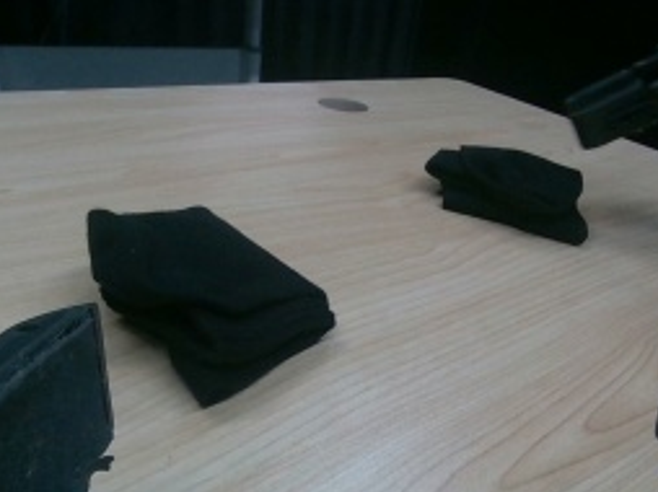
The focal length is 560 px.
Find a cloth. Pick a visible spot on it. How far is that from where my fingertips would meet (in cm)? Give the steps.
Where the fingertips would meet: at (379, 345), depth ≈ 11.4 cm
Cloth: at (200, 288), depth ≈ 19.8 cm
Ahead = object depth - fingertip depth = 19.8 - 11.4 = 8.4 cm
Right of the fingertips ≈ -5.6 cm
Down from the fingertips ≈ -1.4 cm
Straight-line distance = √(ahead² + right² + down²) = √(8.4² + (-5.6)² + (-1.4)²) = 10.2 cm
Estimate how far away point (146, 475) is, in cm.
16.6
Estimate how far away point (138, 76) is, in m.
1.423
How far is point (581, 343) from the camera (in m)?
0.255
